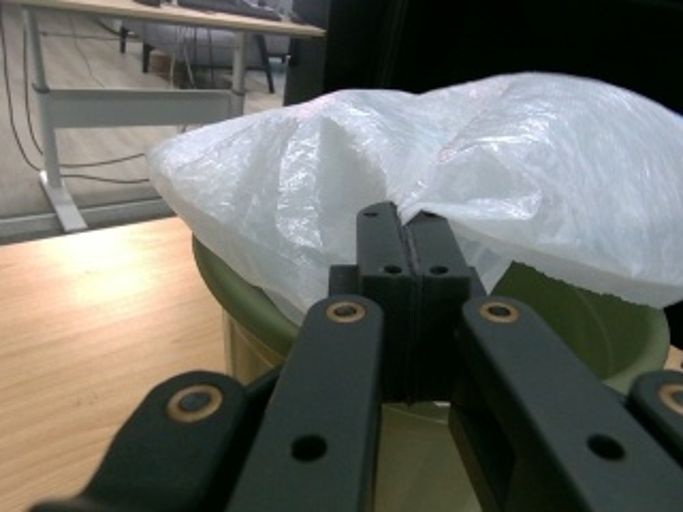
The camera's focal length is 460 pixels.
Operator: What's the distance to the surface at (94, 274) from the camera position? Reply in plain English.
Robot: I'd estimate 47 centimeters.
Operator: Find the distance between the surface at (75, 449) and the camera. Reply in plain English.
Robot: Roughly 31 centimeters.
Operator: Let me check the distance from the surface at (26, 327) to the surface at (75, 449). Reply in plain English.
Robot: Roughly 14 centimeters in a straight line.
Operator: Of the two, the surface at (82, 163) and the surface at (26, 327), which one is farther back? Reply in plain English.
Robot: The surface at (82, 163) is farther.
